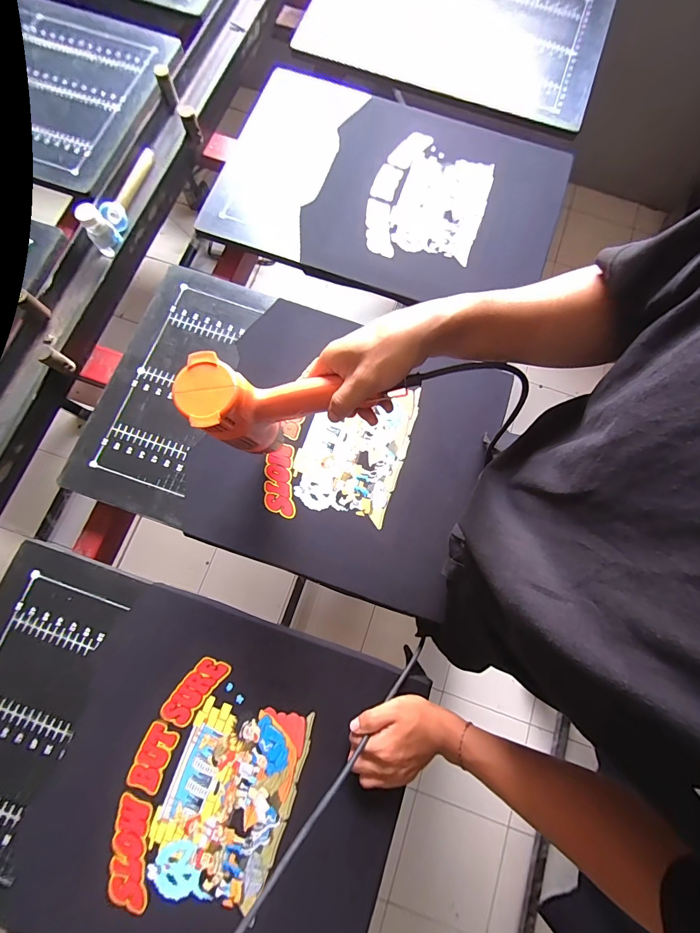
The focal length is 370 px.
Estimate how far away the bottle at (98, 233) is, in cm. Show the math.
Edges: (80, 203), (114, 256)
True span ≈ 9.8 cm
Apparent span = √((114 − 80)² + (256 − 203)²) = 63 px
Depth = focal length × true span / apparent span = 370 × 9.8 / 63 = 57.6 cm
